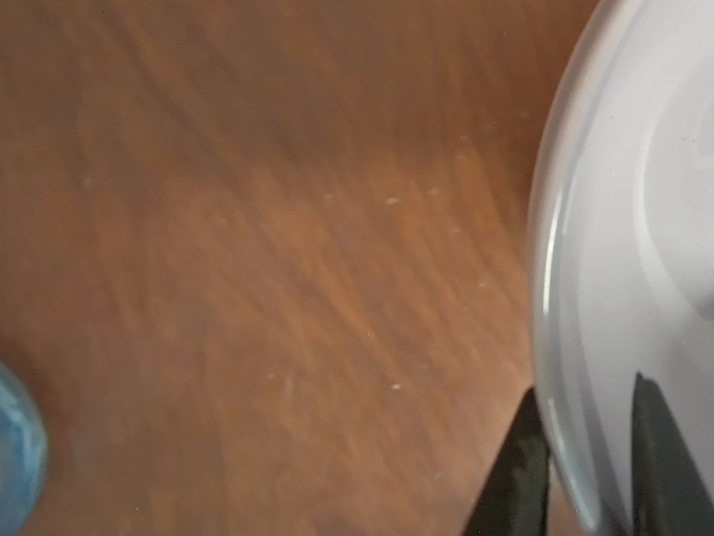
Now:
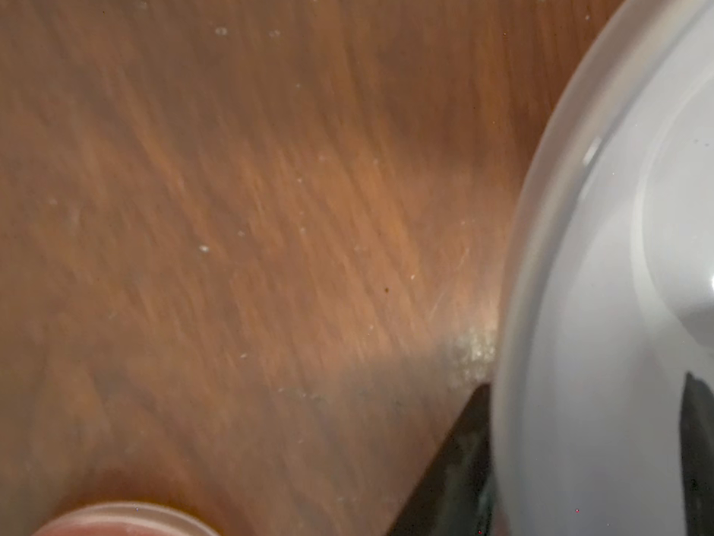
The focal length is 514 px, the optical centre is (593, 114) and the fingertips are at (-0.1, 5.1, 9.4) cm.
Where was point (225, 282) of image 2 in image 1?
[416, 412]
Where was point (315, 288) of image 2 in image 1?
[490, 398]
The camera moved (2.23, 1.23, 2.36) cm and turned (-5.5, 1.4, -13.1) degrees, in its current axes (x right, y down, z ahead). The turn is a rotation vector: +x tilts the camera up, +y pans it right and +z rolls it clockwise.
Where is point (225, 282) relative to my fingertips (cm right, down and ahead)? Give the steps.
Match in image 1: (416, 412)
Lens distortion: small
Corrected for the turn = (416, 412) rotated by (5.5, -1.4, 13.1) degrees = (355, 306)
Shift in x = 355 - 225 = 130 px
Pixels from centre = 355 - 593 = -238 px
Depth = (focal length * move right - pixels from centre * move ahead) / shift = (514 * 2.23 - (-238) * 2.36) / 130 = (1146.22 - (-561.68)) / 130 = 1707.9 / 130 = 13.1 cm
Right of the camera: about -9.4 cm
Down from the camera: about 4.0 cm
From the fingertips = (right, down, depth) - fingertips = (-9.4, 4.0, 13.1) - (-0.1, 5.1, 9.4) = (-9.3, -1.1, 3.7) cm
If I closed now, would that point be between the fingertips? no
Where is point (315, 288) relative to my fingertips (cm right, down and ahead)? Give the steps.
Match in image 1: (490, 398)
Lens distortion: small
Corrected for the turn = (490, 398) rotated by (5.5, -1.4, 13.1) degrees = (428, 308)
Shift in x = 428 - 315 = 113 px
Pixels from centre = 428 - 593 = -165 px
Depth = (focal length * move right - pixels from centre * move ahead) / shift = (514 * 2.23 - (-165) * 2.36) / 113 = (1146.22 - (-389.4)) / 113 = 1535.62 / 113 = 13.6 cm
Right of the camera: about -7.4 cm
Down from the camera: about 4.3 cm
From the fingertips = (right, down, depth) - fingertips = (-7.4, 4.3, 13.6) - (-0.1, 5.1, 9.4) = (-7.3, -0.8, 4.2) cm
If I closed now, would that point be between the fingertips? no
